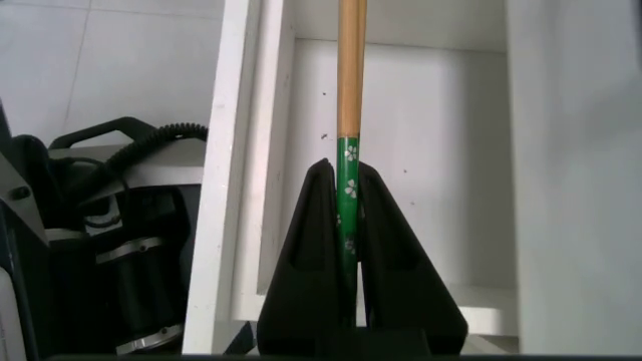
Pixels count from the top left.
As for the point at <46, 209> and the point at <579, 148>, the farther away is the point at <46, 209>.
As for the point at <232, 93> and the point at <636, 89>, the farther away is the point at <232, 93>.
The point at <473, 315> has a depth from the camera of twenty-two centimetres.
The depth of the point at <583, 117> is sixteen centimetres.
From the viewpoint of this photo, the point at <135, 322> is fifty-one centimetres away.
